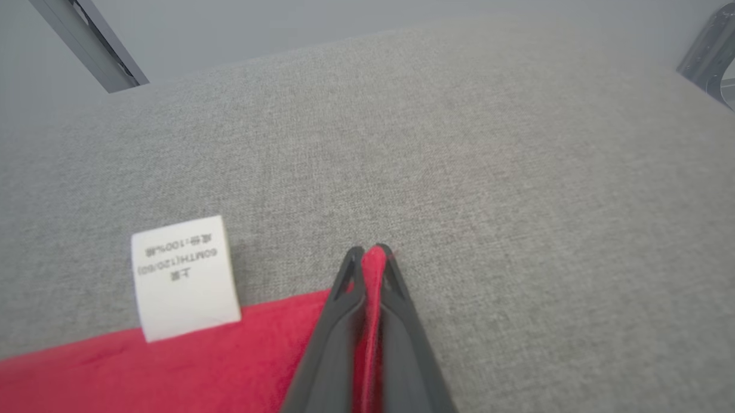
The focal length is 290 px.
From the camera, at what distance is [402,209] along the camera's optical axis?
0.11 m

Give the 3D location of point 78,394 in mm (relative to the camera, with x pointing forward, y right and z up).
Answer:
(72, -79, -51)

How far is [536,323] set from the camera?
3.13 inches

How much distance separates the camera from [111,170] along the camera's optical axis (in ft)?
0.45

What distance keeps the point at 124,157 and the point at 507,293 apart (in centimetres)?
17.9

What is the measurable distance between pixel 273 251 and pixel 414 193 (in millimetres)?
55

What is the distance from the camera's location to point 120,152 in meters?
0.15

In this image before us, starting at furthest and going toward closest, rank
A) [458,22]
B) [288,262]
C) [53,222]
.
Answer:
[458,22] > [53,222] > [288,262]

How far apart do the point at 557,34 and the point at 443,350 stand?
208 mm

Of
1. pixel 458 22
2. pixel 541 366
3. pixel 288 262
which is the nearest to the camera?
pixel 541 366

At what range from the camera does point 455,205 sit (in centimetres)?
10.6

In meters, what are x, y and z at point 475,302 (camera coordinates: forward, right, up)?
(0.084, 0.031, -0.028)

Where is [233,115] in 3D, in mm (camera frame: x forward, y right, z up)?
(157, -70, 48)

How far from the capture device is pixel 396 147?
12.7 cm

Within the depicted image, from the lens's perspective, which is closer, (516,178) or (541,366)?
(541,366)

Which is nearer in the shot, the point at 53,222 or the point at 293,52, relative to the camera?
the point at 53,222

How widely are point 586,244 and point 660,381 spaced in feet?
0.13

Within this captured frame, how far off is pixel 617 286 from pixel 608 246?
1.4 centimetres

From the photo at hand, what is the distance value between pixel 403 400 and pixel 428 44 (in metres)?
0.20

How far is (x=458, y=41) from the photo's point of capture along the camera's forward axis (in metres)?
0.19

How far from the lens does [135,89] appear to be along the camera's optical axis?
21.4 cm

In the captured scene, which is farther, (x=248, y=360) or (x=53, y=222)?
(x=53, y=222)

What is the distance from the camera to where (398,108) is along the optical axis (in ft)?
0.47
